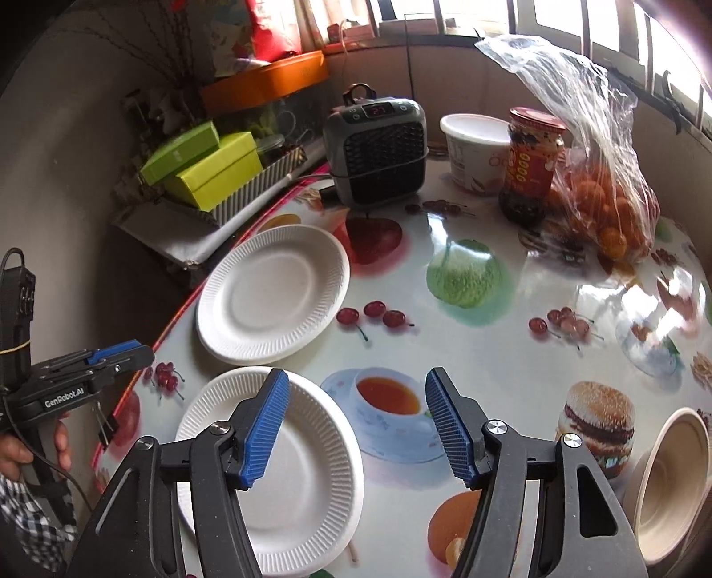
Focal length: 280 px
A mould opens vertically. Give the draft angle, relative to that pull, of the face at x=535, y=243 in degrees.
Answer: 90
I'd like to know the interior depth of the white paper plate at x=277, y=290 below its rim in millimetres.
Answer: 14
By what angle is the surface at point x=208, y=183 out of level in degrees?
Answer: 88
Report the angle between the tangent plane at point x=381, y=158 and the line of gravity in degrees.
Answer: 1
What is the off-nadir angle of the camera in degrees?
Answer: 40
